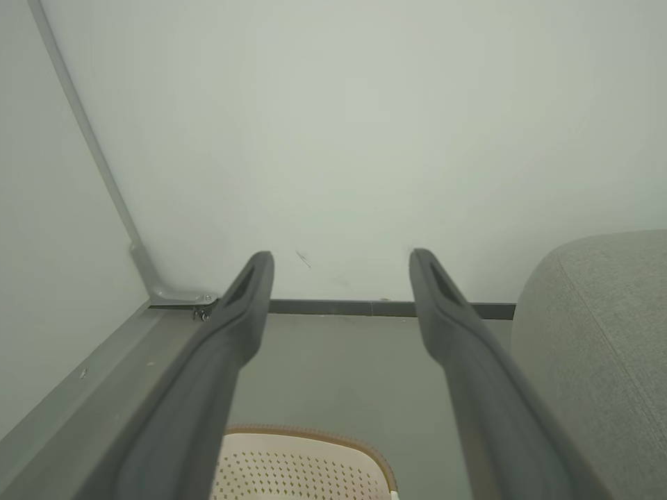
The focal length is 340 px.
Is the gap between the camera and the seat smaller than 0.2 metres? no
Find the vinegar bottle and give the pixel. The camera can't see the vinegar bottle from here.
